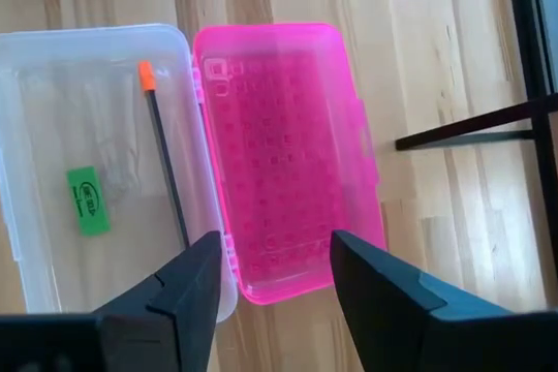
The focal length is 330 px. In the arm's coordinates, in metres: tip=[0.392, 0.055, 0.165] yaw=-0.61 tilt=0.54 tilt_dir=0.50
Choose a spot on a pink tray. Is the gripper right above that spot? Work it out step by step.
Pink tray: pixel (297, 176)
Going straight down, the gripper lands at: (206, 233)
Error right in the picture ≈ 0.081 m
Error up in the picture ≈ 0.052 m
Picture right, in the arm's axes = (cos(yaw), sin(yaw)) = (cos(-0.61), sin(-0.61)) = (0.820, -0.573)
Picture up, in the arm's axes = (-sin(yaw), cos(yaw)) = (0.573, 0.820)
Move = error right * picture right + error up * picture up = 0.081 * (0.820, -0.573) + 0.052 * (0.573, 0.820) = (0.096, -0.004) m
Target = tip + move = (0.392, 0.055) + (0.096, -0.004) = (0.488, 0.051) m
Length of the move = sqrt(0.096^2 + (-0.004)^2) = 0.096 m
Lined up (within 0.02 m)? 0.096 >= 0.02, so no
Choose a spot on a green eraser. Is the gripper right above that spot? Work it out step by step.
Green eraser: pixel (83, 176)
Going straight down, the gripper lands at: (206, 233)
Error right in the picture ≈ -0.093 m
Error up in the picture ≈ 0.042 m
Picture right, in the arm's axes = (cos(yaw), sin(yaw)) = (cos(-0.61), sin(-0.61)) = (0.820, -0.573)
Picture up, in the arm's axes = (-sin(yaw), cos(yaw)) = (0.573, 0.820)
Move = error right * picture right + error up * picture up = -0.093 * (0.820, -0.573) + 0.042 * (0.573, 0.820) = (-0.052, 0.088) m
Target = tip + move = (0.392, 0.055) + (-0.052, 0.088) = (0.340, 0.143) m
Length of the move = sqrt((-0.052)^2 + 0.088^2) = 0.102 m
Lined up (within 0.02 m)? 0.102 >= 0.02, so no
